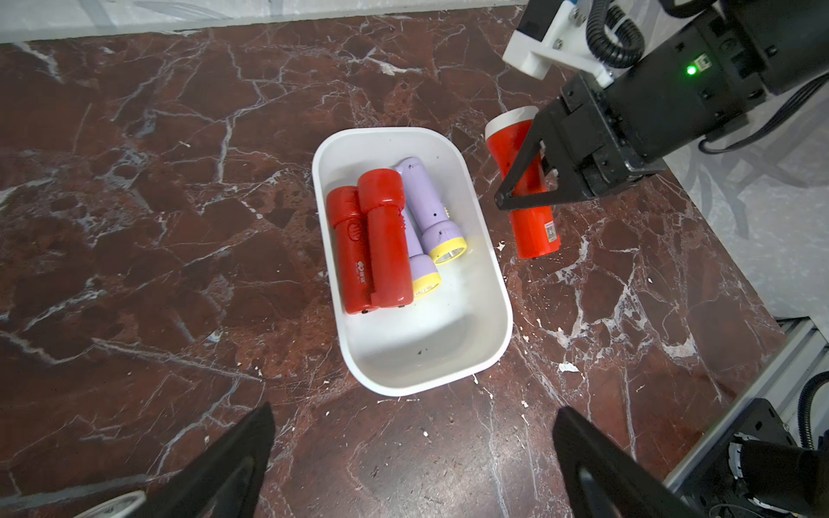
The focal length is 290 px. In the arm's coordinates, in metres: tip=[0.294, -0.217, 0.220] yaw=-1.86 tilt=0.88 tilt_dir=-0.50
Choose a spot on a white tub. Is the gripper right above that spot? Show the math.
White tub: pixel (412, 348)
Where the gripper would land: (358, 396)
Gap right in the picture: about 0.054 m
Gap up in the picture: about 0.044 m
Picture right, in the arm's axes = (cos(yaw), sin(yaw)) = (cos(-1.86), sin(-1.86)) = (-0.285, -0.958)
Picture up, in the arm's axes = (-sin(yaw), cos(yaw)) = (0.958, -0.285)
Move = gap right * picture right + gap up * picture up = 0.054 * (-0.285, -0.958) + 0.044 * (0.958, -0.285) = (0.027, -0.064) m
New position = tip + move = (0.294, -0.217) + (0.027, -0.064) = (0.321, -0.281) m
Distance to move = sqrt(0.027^2 + (-0.064)^2) = 0.069 m
Lined up (within 0.02 m)? 0.069 >= 0.02, so no
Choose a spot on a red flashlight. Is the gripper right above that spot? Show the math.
Red flashlight: pixel (381, 182)
Where the gripper would land: (358, 396)
Gap right in the picture: about 0.002 m
Gap up in the picture: about 0.177 m
Picture right, in the arm's axes = (cos(yaw), sin(yaw)) = (cos(-1.86), sin(-1.86)) = (-0.285, -0.958)
Picture up, in the arm's axes = (-sin(yaw), cos(yaw)) = (0.958, -0.285)
Move = gap right * picture right + gap up * picture up = 0.002 * (-0.285, -0.958) + 0.177 * (0.958, -0.285) = (0.169, -0.052) m
New position = tip + move = (0.294, -0.217) + (0.169, -0.052) = (0.463, -0.269) m
Distance to move = sqrt(0.169^2 + (-0.052)^2) = 0.177 m
Lined up (within 0.02 m)? 0.177 >= 0.02, so no
